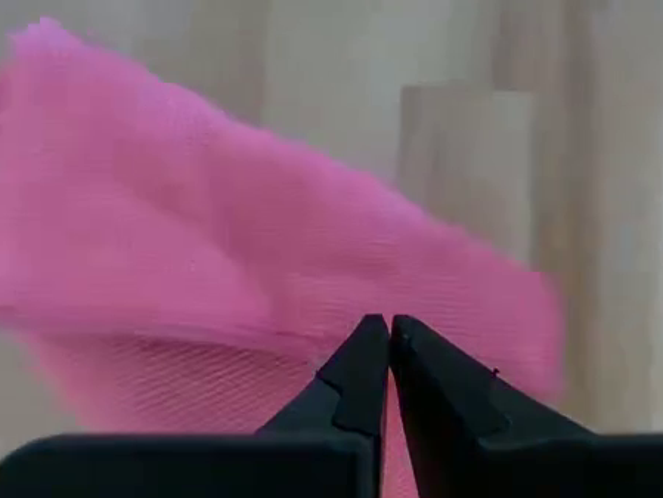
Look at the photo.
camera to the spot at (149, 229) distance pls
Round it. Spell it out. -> fourteen centimetres
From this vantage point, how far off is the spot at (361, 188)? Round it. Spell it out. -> fourteen centimetres
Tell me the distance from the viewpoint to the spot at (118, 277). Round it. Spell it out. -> fourteen centimetres
